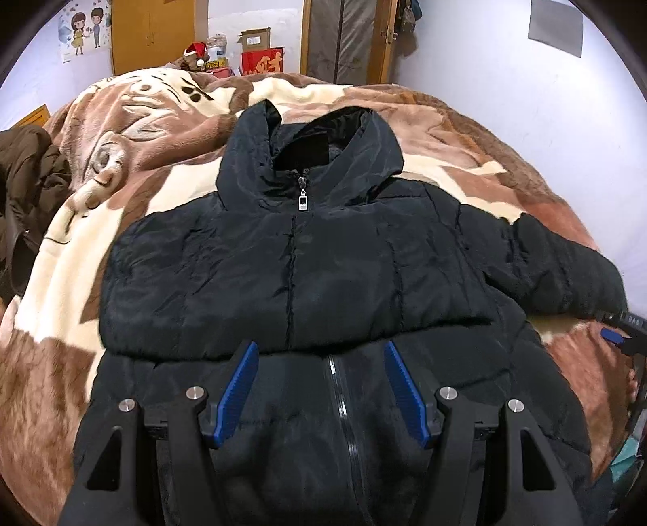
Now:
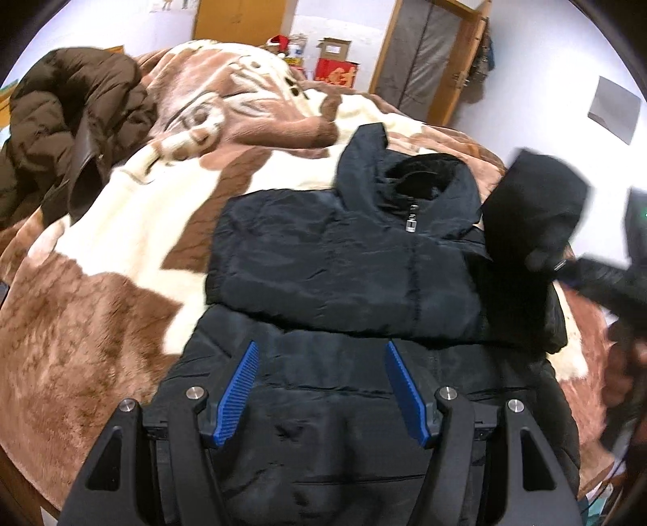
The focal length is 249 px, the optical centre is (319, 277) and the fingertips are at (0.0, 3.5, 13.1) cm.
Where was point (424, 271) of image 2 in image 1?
[302, 258]
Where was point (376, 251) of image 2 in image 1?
[239, 251]
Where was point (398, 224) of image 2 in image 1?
[288, 205]
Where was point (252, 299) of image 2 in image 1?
[123, 340]
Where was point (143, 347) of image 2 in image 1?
[74, 398]
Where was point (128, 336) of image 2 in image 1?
[66, 390]
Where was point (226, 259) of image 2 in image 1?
[105, 305]
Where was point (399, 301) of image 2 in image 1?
[262, 307]
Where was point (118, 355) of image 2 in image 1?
[64, 407]
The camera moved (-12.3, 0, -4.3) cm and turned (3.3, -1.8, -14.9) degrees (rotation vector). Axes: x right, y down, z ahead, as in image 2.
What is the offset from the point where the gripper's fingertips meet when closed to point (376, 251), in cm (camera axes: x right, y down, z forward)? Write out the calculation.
Same point in image 1: (239, 251)
Lens distortion: small
Corrected for the turn = (239, 251) rotated by (-3.3, 1.8, 14.9) degrees = (255, 247)
Parallax in x = 255 - 376 = -121 px
Pixels from centre = 255 - 319 = -64 px
Depth = (focal length * move right - pixels from centre * move ahead) / parallax = (249 * (-12.3) - (-64) * (-4.3)) / (-121) = (-3062.7 - 275.2) / (-121) = -3337.9 / (-121) = 27.6 cm
Right of the camera = (x - centre x) * depth / focal length = (376 - 319) * 27.6 / 249 = 6.3 cm
Down from the camera = (y - centre y) * depth / focal length = (251 - 277) * 27.6 / 249 = -2.9 cm
From the fingertips = (right, down, depth) - fingertips = (6.3, -2.9, 27.6) - (0.0, 3.5, 13.1) = (6.3, -6.4, 14.5) cm
Is that point where the fingertips would close? no
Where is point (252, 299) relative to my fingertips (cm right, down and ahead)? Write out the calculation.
Same point in image 1: (123, 340)
Lens distortion: too large to triangulate
Depth by eye: about 21.8 cm
Right of the camera = (x - centre x) * depth / focal length = (252 - 319) * 21.8 / 249 = -5.9 cm
Down from the camera = (y - centre y) * depth / focal length = (299 - 277) * 21.8 / 249 = 1.9 cm
From the fingertips = (right, down, depth) - fingertips = (-5.9, 1.9, 21.8) - (0.0, 3.5, 13.1) = (-5.9, -1.6, 8.7) cm
Is that point where the fingertips would close? no
